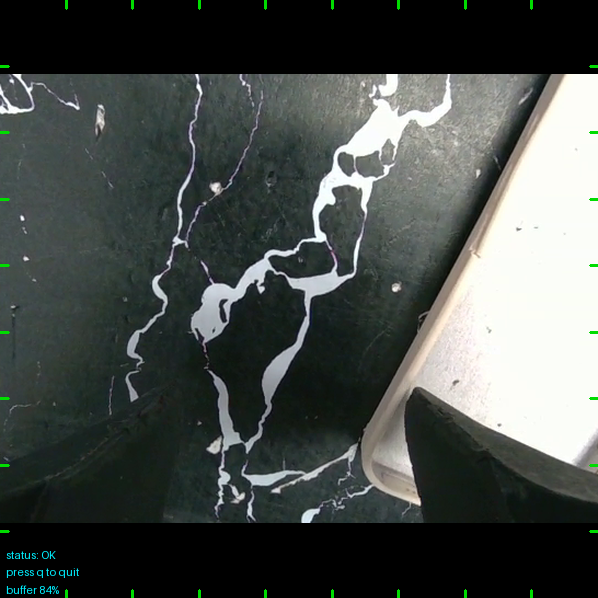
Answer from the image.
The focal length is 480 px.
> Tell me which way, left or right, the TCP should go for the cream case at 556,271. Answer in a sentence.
From the hand's current position, the cream case at 556,271 is to the right.
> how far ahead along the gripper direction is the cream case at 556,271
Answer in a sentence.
The approach depth from the fingertips to the cream case at 556,271 is about 2.2 centimeters.
